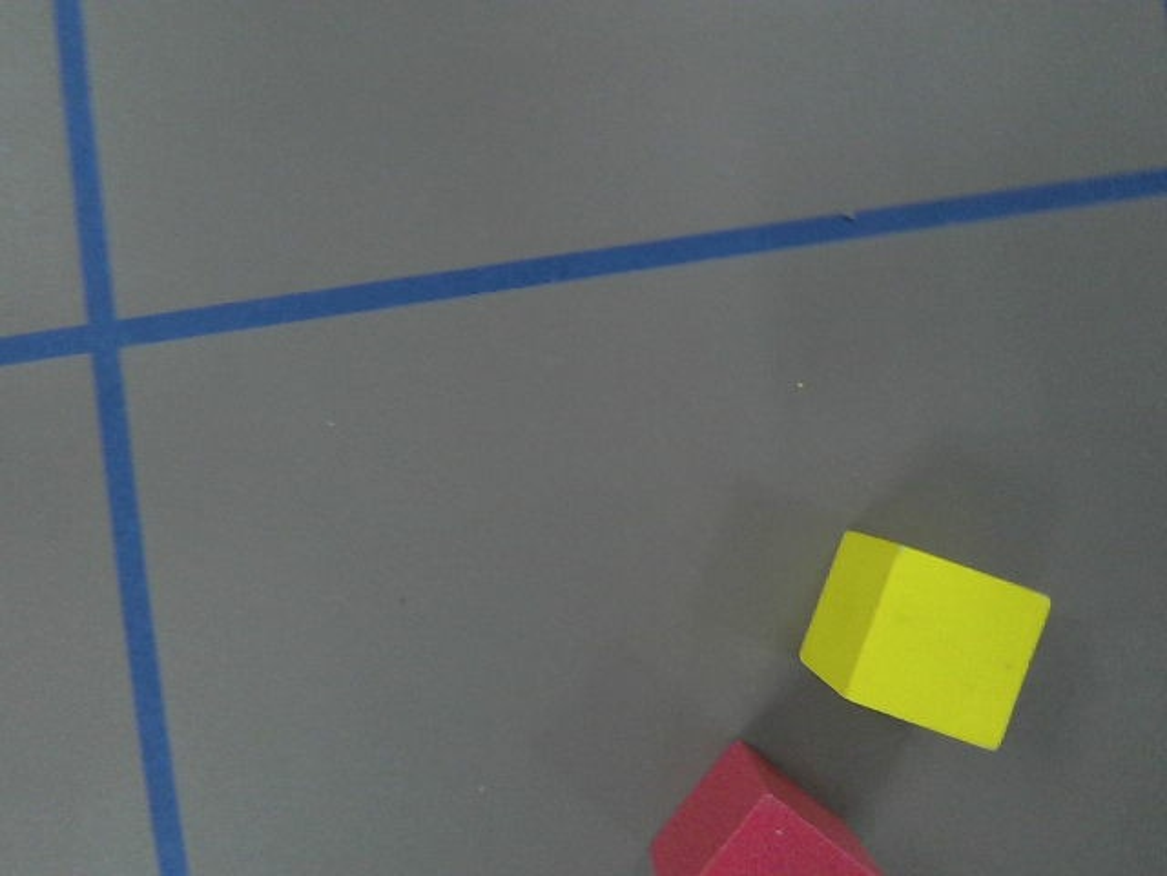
Grasp planning: width of the yellow block @ 925,639? approx. 6.7 centimetres
Estimate the camera's range to the red block @ 748,822. approx. 25.5 centimetres
